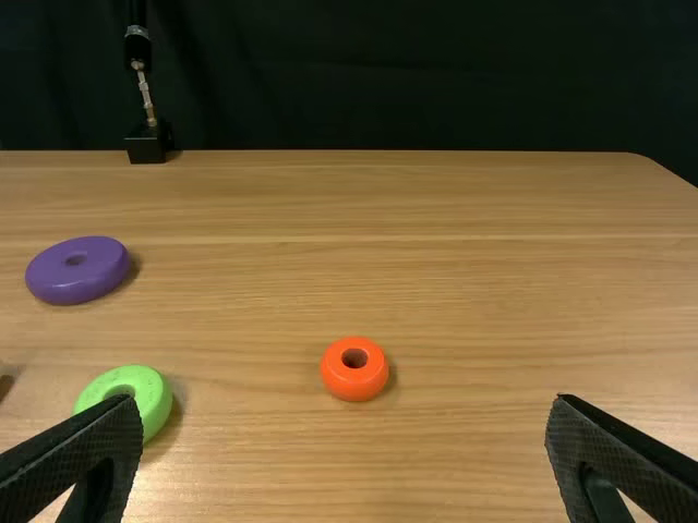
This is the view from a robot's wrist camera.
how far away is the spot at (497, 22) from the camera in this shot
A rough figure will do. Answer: 24in or so.
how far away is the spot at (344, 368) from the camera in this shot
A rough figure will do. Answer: 10in or so.
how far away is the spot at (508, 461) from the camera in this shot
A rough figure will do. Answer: 9in or so.
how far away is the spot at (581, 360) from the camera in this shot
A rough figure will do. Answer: 12in or so.
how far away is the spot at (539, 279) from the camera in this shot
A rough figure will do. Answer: 15in or so.
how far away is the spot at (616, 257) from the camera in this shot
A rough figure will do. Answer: 16in or so.
